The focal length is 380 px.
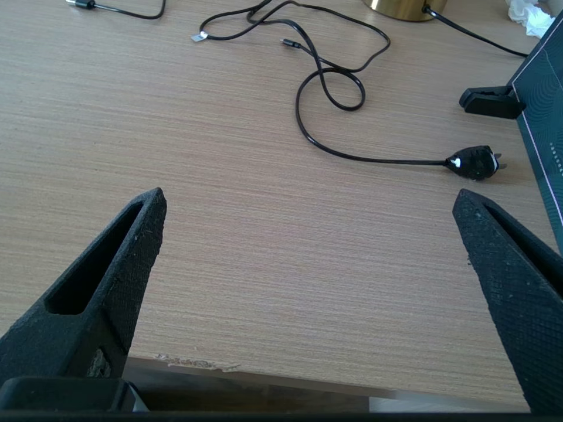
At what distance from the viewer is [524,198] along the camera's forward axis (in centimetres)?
36.0

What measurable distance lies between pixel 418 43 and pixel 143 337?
0.44 m

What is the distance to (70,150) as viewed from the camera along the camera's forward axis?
0.33 m

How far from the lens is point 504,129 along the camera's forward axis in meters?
0.40

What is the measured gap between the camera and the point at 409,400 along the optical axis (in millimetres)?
265

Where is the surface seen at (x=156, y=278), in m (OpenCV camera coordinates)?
(-0.091, 0.049, 0.277)

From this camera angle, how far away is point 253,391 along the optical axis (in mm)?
273

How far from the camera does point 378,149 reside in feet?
1.20

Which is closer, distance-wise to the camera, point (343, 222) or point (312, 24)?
point (343, 222)

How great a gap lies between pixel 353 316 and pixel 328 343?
0.095 ft

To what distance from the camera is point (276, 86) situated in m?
0.40

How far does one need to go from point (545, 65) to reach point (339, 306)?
12.80 inches

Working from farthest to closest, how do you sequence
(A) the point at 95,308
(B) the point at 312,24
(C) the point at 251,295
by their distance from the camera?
(B) the point at 312,24
(C) the point at 251,295
(A) the point at 95,308

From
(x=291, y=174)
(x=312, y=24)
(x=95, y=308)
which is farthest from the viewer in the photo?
(x=312, y=24)

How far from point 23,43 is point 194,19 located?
18.1 centimetres

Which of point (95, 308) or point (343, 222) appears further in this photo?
point (343, 222)

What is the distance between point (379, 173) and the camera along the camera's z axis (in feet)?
1.15

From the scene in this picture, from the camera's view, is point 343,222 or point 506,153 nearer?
point 343,222

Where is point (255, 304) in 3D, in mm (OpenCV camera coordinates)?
(-19, 68, 277)

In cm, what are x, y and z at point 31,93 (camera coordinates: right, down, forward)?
(-23.7, -11.1, 35.6)

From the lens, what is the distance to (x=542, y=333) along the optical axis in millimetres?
80

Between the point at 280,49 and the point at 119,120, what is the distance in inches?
7.64

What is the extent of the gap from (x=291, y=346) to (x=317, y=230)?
0.313ft
